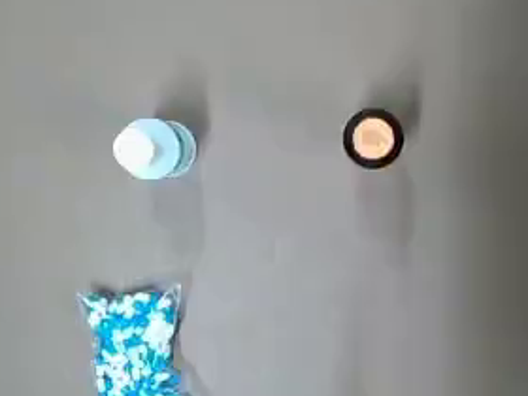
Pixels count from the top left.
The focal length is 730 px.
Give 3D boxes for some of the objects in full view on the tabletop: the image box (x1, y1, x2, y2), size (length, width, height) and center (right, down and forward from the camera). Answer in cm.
white capped bottle: [113, 119, 196, 181]; [4.2, 3.9, 10.0]; [-7.9, -3.6, 57.9] cm

